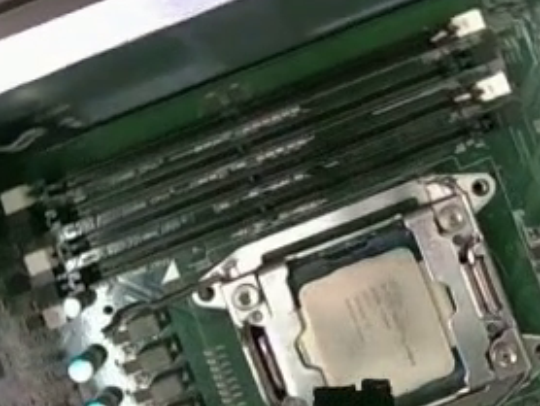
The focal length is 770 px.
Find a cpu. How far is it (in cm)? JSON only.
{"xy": [371, 315], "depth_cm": 23.9}
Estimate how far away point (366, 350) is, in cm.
23.9
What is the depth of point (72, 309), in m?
0.241
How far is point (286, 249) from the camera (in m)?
0.246
